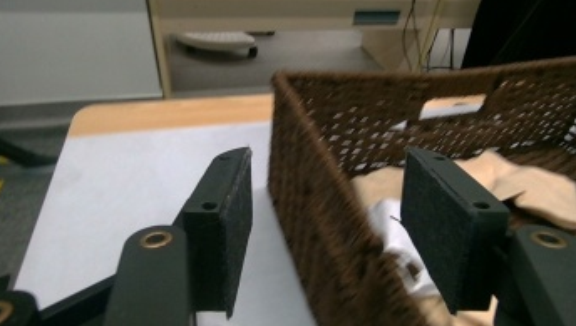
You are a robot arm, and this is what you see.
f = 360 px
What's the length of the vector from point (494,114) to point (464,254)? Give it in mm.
Just about 364 millimetres.
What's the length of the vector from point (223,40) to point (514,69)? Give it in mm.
Just about 1728 millimetres.
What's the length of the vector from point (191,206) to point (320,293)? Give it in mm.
Just about 191 millimetres.
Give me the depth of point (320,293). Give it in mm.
I'd estimate 242 millimetres.
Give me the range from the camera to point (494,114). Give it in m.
Its depth is about 0.380 metres.
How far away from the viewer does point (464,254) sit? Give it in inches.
2.9 inches from the camera.
